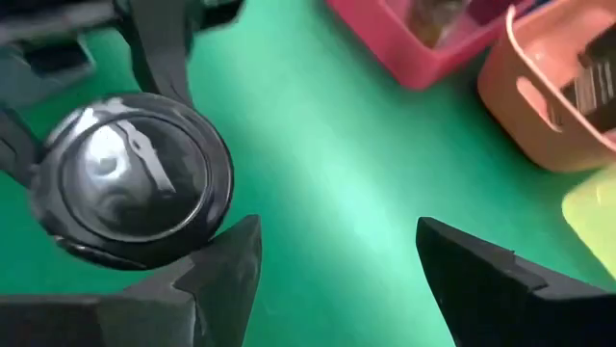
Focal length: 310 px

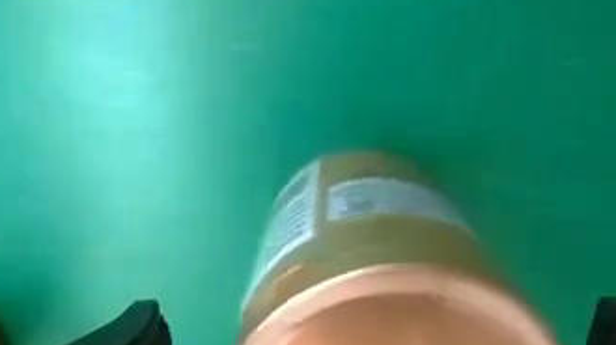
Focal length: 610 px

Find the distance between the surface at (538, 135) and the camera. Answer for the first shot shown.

0.254 m.

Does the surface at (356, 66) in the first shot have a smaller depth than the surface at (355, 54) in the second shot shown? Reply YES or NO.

NO.

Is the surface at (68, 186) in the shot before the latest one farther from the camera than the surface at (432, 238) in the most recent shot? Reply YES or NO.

NO.

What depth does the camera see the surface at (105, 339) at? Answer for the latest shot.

0.086 m.

